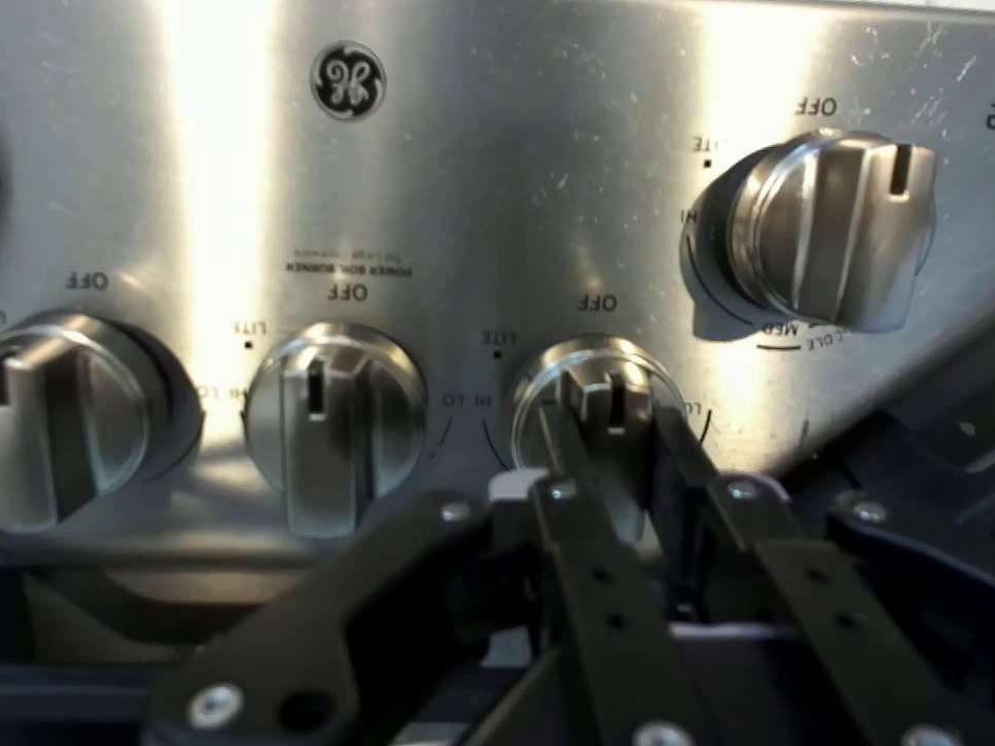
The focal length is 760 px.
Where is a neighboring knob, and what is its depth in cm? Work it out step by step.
Position in the image: (63, 381)
Opposite edges: (45, 314), (87, 501)
Apparent span = sqrt((87 - 45)^2 + (501 - 314)^2) = 192 px
Physical span ≈ 4.3 cm
Distance from the camera = focal length * physical span / apparent span = 760 * 4.3 / 192 = 17.0 cm
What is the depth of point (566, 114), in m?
0.177
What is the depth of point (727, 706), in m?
0.084
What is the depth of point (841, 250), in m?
0.155
